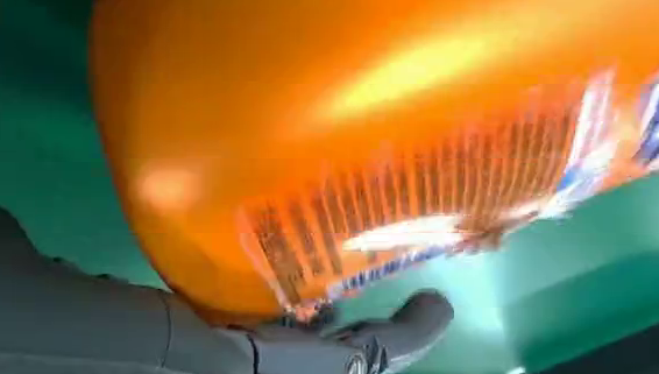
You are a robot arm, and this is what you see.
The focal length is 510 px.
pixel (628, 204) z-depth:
291 millimetres
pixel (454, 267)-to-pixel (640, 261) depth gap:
81 millimetres
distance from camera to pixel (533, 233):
292 millimetres
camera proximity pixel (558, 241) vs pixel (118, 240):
pixel (118, 240)
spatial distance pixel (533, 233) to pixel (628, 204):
57 millimetres
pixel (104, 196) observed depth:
184 millimetres
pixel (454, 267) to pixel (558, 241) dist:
69 millimetres
